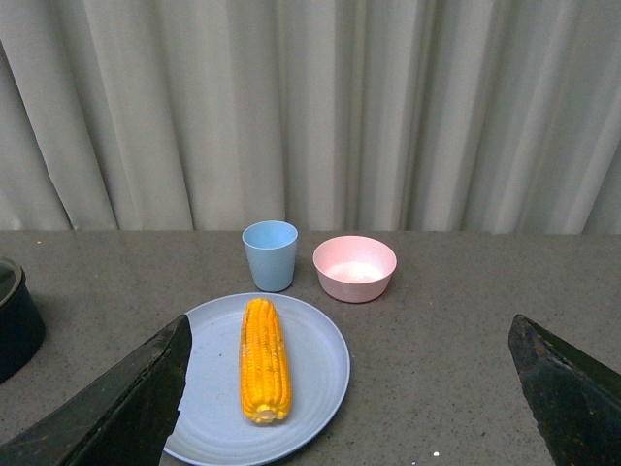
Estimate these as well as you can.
Depth of the corn from the viewer, in inches? Return JSON.
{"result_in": 14.9}

Is the cup @ 275,274 to the gripper's left or to its right? Return JSON.
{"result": "left"}

After going 32 inches forward, am I still short of the cup @ 275,274? Return JSON.
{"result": false}

The corn sideways from the fingers: how far, in inches? Return JSON. Positive means right.
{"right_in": -2.1}

